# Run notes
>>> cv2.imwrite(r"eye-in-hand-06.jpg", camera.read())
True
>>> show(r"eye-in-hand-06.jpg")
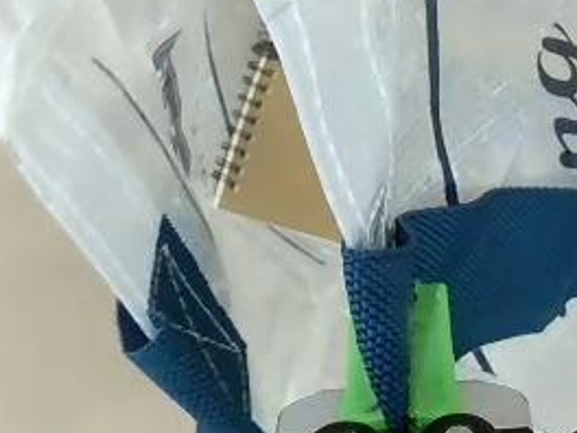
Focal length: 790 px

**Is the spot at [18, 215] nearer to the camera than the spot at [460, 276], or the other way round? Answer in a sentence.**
Of the spot at [18, 215] and the spot at [460, 276], the one nearer the lens is the spot at [460, 276].

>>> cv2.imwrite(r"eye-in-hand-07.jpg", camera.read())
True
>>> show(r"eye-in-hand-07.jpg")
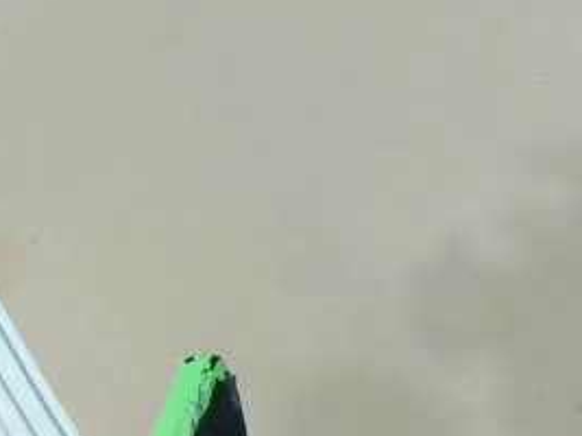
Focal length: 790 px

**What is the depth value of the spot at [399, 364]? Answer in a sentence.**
The depth at the spot at [399, 364] is 48.5 cm.

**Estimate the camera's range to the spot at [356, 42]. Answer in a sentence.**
The spot at [356, 42] sits 49.3 cm from the camera.

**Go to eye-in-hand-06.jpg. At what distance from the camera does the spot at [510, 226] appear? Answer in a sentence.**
Judging by eye, the spot at [510, 226] is 15.3 cm from the camera.

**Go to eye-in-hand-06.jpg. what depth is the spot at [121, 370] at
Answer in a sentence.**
The distance from the camera to the spot at [121, 370] comes out to 56.1 cm.

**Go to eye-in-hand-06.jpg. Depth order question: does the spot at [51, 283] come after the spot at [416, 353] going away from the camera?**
Yes

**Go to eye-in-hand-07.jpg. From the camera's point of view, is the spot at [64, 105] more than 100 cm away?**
No

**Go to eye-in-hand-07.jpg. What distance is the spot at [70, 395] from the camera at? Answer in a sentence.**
Relative to the camera, the spot at [70, 395] sits at a depth of 54.6 cm.

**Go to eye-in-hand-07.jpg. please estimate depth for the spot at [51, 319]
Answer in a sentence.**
Along the camera's viewing axis, the spot at [51, 319] is 55.0 cm out.

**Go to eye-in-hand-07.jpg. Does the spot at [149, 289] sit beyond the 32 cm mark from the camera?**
Yes

